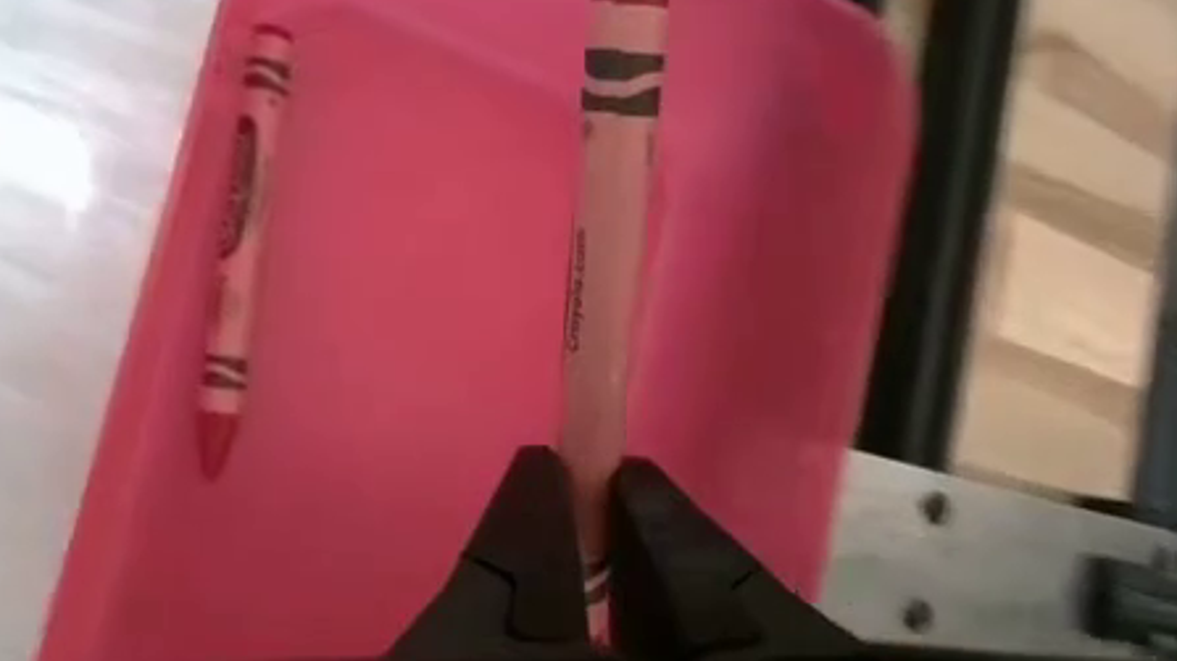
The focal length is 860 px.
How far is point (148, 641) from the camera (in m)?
0.166
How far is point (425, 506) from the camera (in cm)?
18.9
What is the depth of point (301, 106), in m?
0.176
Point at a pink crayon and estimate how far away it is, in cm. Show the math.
Pixel: (222, 393)
Opposite edges: (211, 475), (273, 27)
Span in the image = √((273 − 211)² + (475 − 27)²) = 452 px
Physical span ≈ 9.0 cm
Depth = focal length × physical span / span in the image = 860 × 9.0 / 452 = 17.1 cm
